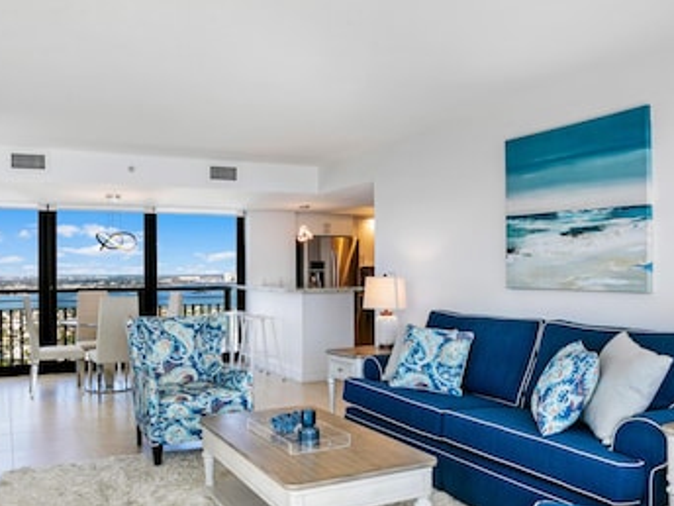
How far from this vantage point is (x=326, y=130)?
16.6 ft

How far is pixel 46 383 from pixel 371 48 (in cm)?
534

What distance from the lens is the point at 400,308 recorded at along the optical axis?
5173 millimetres

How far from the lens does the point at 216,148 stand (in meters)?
5.57

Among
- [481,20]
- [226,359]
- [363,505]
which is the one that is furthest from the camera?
[226,359]

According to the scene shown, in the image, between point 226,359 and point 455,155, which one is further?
point 226,359

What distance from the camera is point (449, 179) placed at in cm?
481

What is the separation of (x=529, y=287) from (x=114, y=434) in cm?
316

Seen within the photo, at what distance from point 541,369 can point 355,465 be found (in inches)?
59.2

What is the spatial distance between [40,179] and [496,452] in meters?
4.58

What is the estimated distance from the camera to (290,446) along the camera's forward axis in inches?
109

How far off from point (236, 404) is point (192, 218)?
4.46 meters

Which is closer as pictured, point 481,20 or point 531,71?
point 481,20

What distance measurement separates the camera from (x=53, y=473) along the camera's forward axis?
345 cm

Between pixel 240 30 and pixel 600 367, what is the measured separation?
2.43m

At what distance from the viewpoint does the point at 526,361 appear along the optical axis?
366 cm

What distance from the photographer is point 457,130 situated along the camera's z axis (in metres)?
4.75

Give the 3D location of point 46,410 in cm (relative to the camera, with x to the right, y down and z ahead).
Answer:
(-260, 141, 512)

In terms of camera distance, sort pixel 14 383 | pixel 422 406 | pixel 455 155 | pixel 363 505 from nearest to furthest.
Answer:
pixel 363 505
pixel 422 406
pixel 455 155
pixel 14 383

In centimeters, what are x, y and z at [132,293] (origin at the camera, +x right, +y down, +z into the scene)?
(-267, 53, 759)

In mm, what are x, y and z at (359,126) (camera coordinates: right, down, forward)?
(164, -1017, 4941)

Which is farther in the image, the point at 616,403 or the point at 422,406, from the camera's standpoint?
the point at 422,406

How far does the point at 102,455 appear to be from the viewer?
3.84 m
